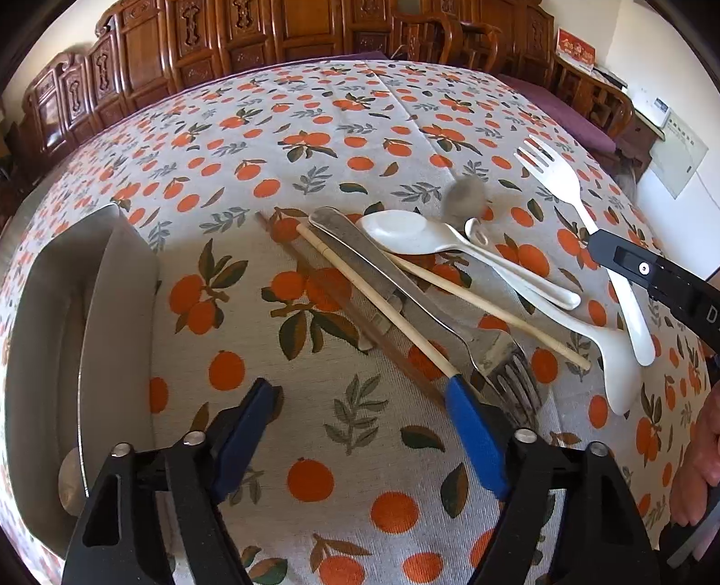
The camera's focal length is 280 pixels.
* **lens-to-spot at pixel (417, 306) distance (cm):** 15
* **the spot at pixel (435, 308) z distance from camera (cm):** 14
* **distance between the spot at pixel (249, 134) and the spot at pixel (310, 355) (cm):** 24
